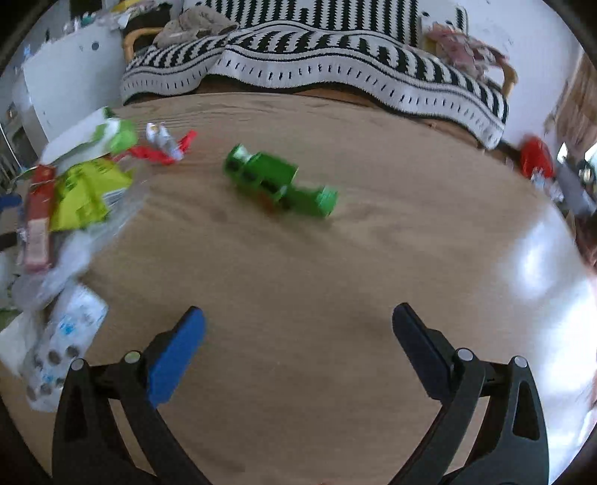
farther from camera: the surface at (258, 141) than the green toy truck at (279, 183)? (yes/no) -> Yes.
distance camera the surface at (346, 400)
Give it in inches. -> It's roughly 3.7 in from the lens.
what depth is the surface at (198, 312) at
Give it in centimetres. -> 11.0 cm.
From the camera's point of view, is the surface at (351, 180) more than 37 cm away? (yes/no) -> No.
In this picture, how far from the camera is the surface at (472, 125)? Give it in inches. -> It's about 22.6 in away.
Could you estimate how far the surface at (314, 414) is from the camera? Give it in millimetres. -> Around 91 mm.
